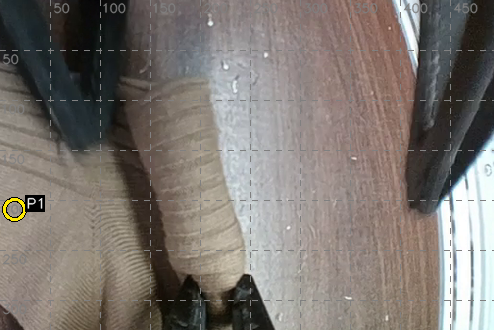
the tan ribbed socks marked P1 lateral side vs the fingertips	Left.
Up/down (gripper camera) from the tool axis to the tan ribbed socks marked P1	Up.
